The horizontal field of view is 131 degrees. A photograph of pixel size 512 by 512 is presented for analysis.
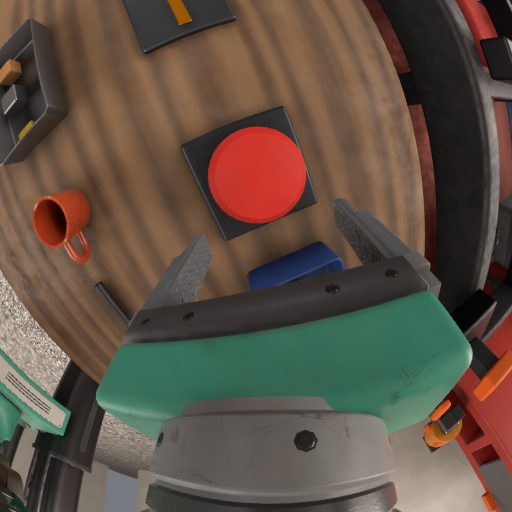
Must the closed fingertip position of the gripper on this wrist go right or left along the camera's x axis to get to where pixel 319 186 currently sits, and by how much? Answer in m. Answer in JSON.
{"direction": "right", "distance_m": 0.072}

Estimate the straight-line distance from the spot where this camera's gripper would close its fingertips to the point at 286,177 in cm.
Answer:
6.2

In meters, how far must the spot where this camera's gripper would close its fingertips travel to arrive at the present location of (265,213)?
0.043

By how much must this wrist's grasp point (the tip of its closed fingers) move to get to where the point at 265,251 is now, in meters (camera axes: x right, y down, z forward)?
(0.001, 0.017, 0.120)

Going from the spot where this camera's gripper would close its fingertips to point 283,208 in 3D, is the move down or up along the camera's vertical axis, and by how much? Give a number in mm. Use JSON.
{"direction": "up", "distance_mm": 26}

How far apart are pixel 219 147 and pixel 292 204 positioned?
0.094m

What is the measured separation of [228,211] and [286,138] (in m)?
0.094

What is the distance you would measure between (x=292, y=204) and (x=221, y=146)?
93 millimetres

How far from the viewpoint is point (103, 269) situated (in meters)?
0.276

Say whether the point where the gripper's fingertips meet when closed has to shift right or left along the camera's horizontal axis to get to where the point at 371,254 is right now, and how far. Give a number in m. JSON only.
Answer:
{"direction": "right", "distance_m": 0.049}

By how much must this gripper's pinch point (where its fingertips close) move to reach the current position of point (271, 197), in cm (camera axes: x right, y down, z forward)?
(0.4, -3.5, 3.1)

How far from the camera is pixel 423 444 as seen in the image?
2.171m

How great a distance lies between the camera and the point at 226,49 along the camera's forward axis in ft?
0.602

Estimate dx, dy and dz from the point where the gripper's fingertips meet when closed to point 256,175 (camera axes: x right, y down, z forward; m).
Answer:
(-0.011, -0.054, 0.018)

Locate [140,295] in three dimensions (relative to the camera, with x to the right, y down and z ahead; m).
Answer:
(-0.174, 0.060, 0.303)

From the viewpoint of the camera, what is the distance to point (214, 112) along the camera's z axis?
0.219 m

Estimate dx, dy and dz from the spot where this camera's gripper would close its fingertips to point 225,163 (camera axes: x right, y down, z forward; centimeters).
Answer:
(-4.0, -6.4, 1.1)

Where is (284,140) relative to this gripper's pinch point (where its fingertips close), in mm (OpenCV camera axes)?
(16, -88, 10)

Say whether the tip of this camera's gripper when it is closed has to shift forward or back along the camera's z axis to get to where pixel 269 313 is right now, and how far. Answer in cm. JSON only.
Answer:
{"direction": "back", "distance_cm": 11.8}

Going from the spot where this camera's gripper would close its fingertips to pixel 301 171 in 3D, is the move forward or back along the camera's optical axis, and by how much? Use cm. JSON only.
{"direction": "forward", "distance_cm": 2.5}
